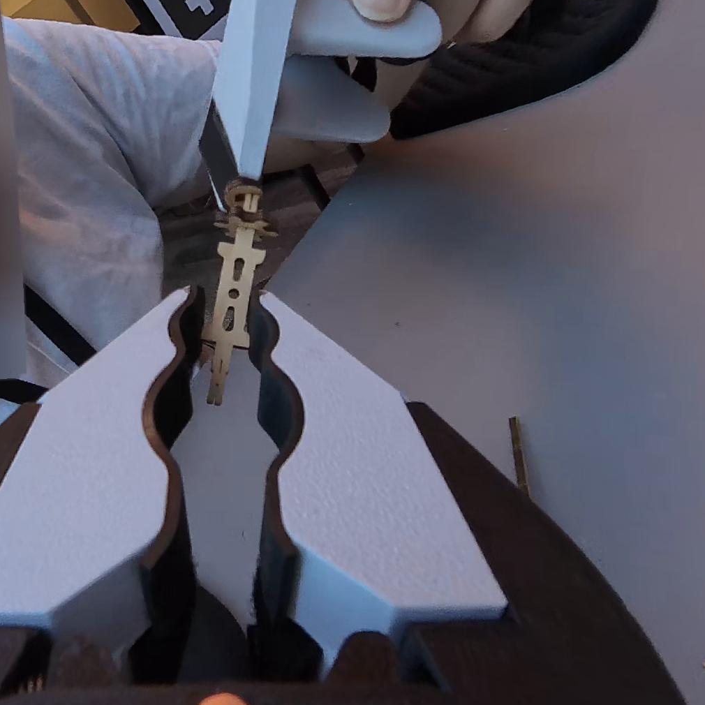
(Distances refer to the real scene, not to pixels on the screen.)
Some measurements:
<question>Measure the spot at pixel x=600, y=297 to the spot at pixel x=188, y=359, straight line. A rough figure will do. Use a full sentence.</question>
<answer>A string stretched from the spot at pixel x=600, y=297 to the spot at pixel x=188, y=359 would measure 0.20 metres.</answer>
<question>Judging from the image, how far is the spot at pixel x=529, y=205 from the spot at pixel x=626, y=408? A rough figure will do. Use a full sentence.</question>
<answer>Measured in 3D, the distance from the spot at pixel x=529, y=205 to the spot at pixel x=626, y=408 is 0.15 metres.</answer>
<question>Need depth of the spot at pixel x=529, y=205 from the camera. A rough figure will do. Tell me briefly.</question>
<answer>The depth of the spot at pixel x=529, y=205 is 0.33 metres.</answer>
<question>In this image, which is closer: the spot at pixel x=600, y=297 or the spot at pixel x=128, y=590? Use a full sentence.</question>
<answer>Of the spot at pixel x=600, y=297 and the spot at pixel x=128, y=590, the lower depth value goes to the spot at pixel x=128, y=590.</answer>
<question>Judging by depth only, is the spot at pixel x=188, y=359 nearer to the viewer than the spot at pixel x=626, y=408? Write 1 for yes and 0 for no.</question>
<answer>1</answer>
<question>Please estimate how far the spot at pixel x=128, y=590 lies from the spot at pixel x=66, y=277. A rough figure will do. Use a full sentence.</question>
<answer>A straight line from the spot at pixel x=128, y=590 to the spot at pixel x=66, y=277 would be 0.31 metres long.</answer>
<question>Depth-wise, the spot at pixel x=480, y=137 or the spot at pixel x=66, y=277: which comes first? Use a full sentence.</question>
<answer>Of the two, the spot at pixel x=480, y=137 and the spot at pixel x=66, y=277, the one nearest the camera is the spot at pixel x=66, y=277.</answer>
